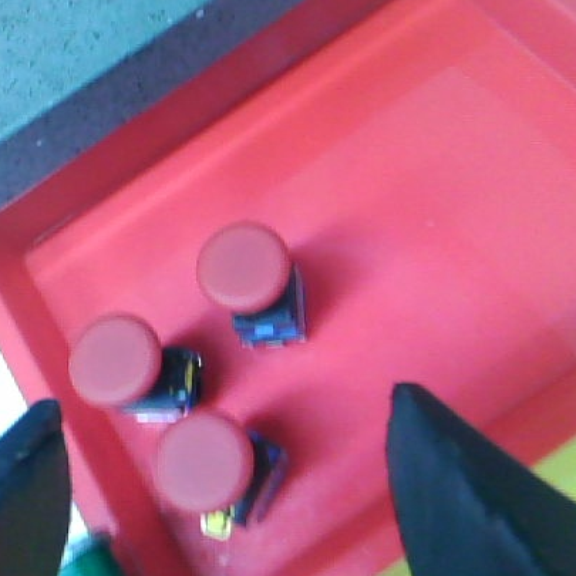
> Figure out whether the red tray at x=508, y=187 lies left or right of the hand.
Right.
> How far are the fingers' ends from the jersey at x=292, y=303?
Not in this picture.
